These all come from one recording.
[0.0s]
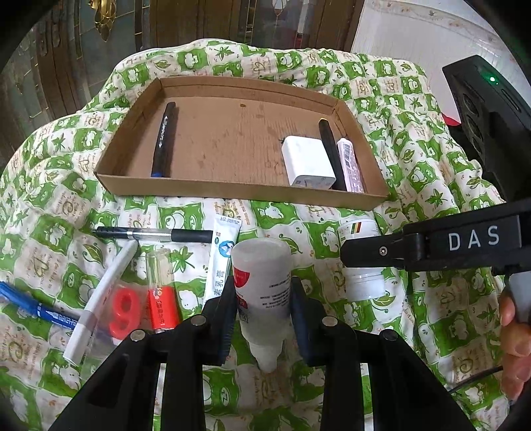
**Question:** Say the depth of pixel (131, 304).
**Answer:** ~12.0 centimetres.

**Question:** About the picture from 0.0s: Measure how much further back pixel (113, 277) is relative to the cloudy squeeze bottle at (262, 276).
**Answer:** ~3.4 centimetres.

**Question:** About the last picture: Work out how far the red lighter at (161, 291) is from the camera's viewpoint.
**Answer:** ~13.8 centimetres.

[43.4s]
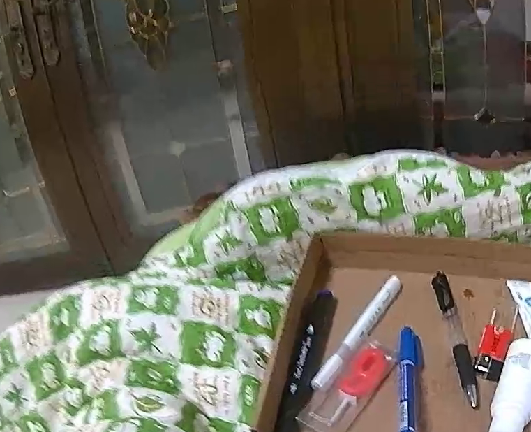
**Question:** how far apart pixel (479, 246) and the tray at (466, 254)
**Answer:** ~1.4 centimetres.

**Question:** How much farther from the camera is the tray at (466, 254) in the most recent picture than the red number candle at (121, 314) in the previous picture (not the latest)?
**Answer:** 24.2 centimetres.

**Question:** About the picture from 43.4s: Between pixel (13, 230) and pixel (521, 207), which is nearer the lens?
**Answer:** Pixel (521, 207).

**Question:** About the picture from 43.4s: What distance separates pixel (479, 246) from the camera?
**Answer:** ~34.5 centimetres.

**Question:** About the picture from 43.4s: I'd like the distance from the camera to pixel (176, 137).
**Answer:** ~123.3 centimetres.

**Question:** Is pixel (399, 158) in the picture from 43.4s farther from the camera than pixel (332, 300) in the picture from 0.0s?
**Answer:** Yes.

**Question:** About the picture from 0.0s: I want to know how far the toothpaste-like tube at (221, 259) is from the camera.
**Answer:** ~15.8 centimetres.

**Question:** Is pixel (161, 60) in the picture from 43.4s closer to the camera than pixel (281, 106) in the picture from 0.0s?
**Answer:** No.

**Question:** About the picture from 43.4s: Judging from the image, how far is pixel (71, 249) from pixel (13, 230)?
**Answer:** ~32.0 centimetres.

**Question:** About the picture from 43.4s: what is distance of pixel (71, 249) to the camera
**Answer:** ~149.8 centimetres.

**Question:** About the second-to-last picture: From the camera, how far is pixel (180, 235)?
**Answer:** ~16.7 centimetres.

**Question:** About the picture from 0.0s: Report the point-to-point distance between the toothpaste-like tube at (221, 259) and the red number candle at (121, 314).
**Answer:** ~9.1 centimetres.

